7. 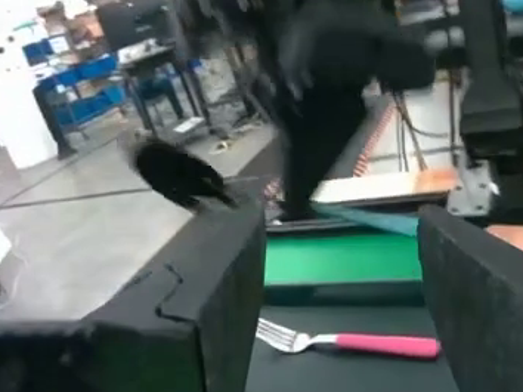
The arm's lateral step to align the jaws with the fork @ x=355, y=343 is 4.3 cm right.
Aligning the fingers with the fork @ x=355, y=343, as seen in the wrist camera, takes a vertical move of 28.3 cm down.
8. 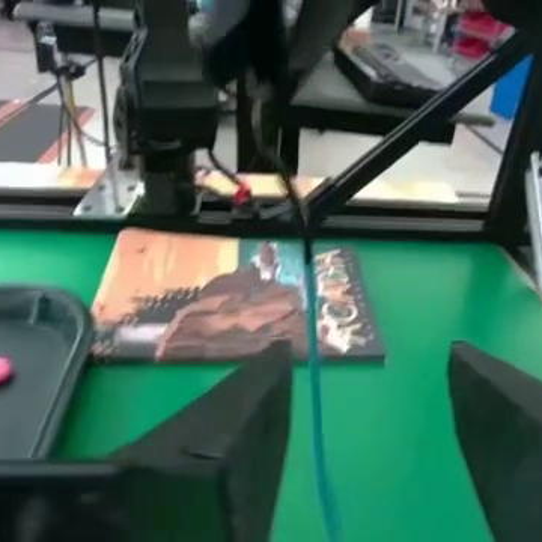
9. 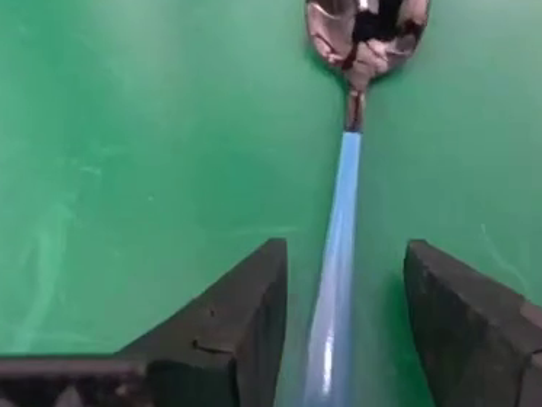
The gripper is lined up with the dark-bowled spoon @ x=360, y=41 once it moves 0.8 cm right and 4.4 cm up.
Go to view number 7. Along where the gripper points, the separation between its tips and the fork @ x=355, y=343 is 26.6 cm.
